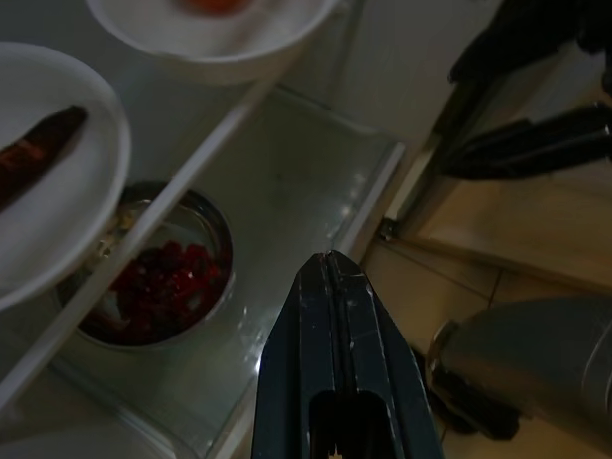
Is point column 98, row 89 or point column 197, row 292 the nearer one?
Point column 98, row 89 is closer.
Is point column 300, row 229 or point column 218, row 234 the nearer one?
Point column 218, row 234 is closer.
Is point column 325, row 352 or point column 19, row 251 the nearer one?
Point column 325, row 352 is closer.
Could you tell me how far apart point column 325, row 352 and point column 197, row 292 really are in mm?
They're about 391 mm apart.
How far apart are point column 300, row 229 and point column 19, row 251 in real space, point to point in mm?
Around 353 mm.
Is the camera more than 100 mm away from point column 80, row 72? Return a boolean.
True
